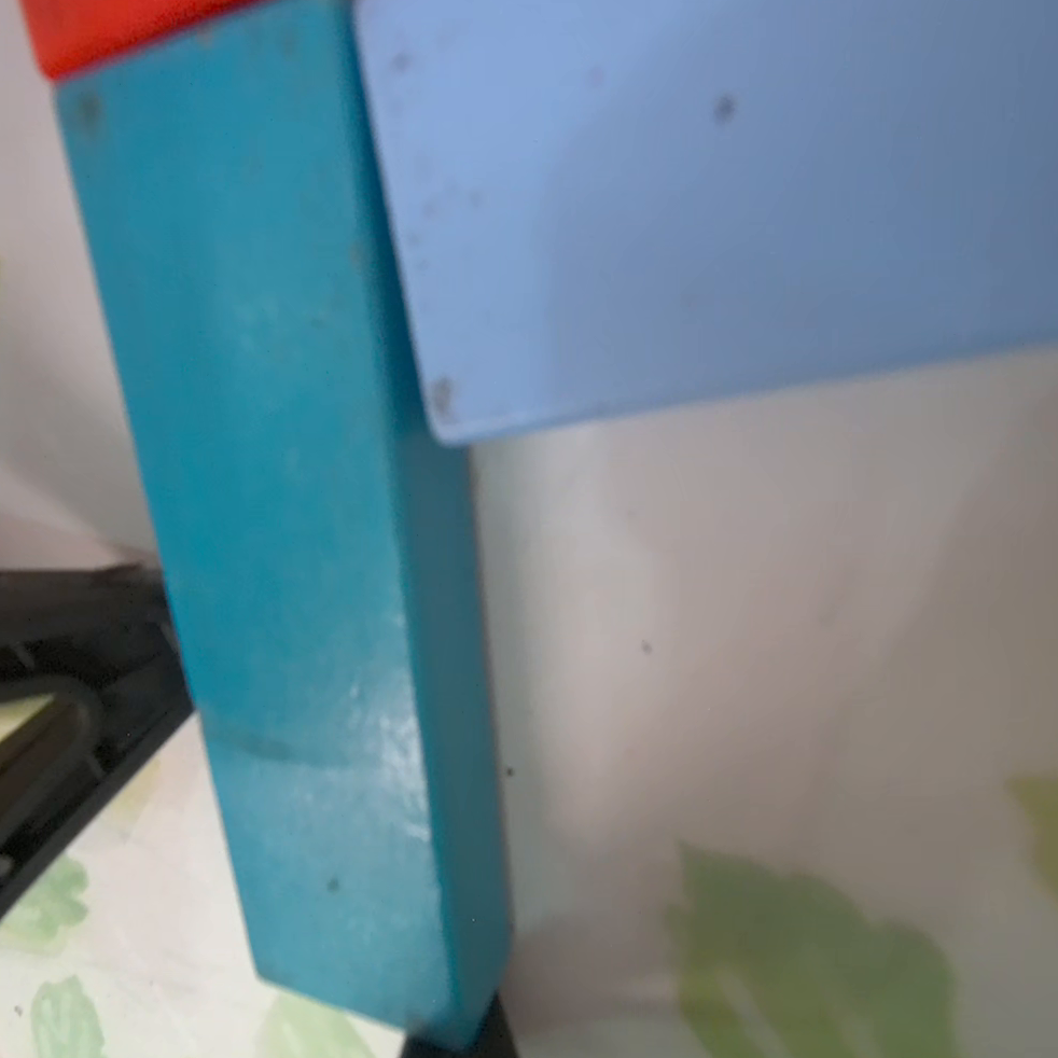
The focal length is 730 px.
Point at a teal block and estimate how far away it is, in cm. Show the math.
Pixel: (311, 500)
Endpoints: (202, 27), (435, 1041)
Apparent size = √((435 - 202)² + (1041 - 27)²) = 1040 px
Real size ≈ 9.0 cm
Depth = focal length · real size / apparent size = 730 · 9.0 / 1040 = 6.3 cm
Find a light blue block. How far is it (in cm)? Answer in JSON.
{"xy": [764, 150], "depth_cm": 4.6}
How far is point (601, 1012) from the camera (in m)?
0.082
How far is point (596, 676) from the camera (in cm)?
6.8
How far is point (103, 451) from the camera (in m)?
0.088
